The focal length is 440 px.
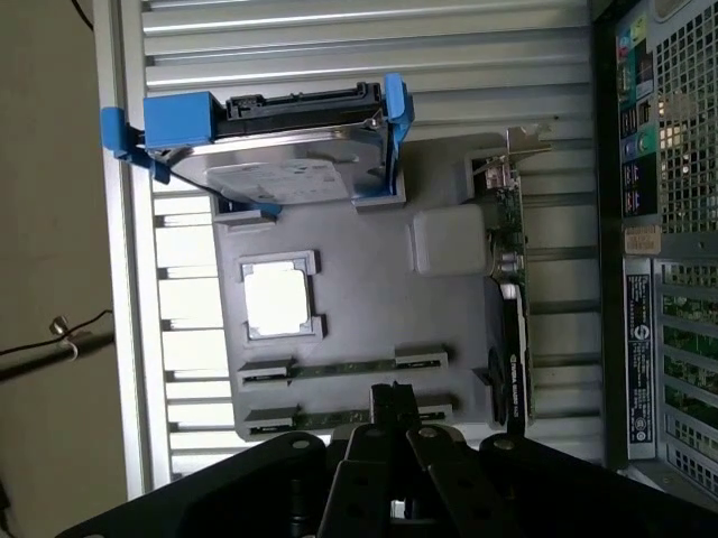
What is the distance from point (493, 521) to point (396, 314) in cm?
24.9

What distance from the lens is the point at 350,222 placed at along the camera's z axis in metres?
0.318

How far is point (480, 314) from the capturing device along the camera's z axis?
31.6cm

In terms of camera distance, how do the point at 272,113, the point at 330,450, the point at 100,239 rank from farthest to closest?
the point at 100,239, the point at 272,113, the point at 330,450

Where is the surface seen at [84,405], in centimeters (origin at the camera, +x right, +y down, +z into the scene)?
(-73.5, 35.3, 117.5)

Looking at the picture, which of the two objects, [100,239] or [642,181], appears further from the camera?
[100,239]

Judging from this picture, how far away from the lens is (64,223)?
1173 millimetres

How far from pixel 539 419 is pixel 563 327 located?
71mm

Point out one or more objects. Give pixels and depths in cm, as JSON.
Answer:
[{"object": "ram", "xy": [342, 368], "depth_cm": 31.6}, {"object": "twin stick", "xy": [324, 419], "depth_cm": 31.6}, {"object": "hard drive", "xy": [279, 167], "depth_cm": 20.8}, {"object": "expansion card", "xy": [512, 336], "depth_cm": 24.5}, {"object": "grey tray", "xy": [370, 321], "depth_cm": 32.0}]

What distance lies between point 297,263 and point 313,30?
173mm

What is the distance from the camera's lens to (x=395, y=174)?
0.276m

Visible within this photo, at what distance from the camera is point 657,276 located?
29.4cm

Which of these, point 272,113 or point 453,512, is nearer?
point 453,512

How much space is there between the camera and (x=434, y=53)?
31.9 cm

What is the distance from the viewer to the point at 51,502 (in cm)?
120.8

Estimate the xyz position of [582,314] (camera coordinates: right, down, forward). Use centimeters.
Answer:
(16.4, 3.0, 32.1)

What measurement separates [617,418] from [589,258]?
11.5cm

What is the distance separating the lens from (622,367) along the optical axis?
0.307 metres
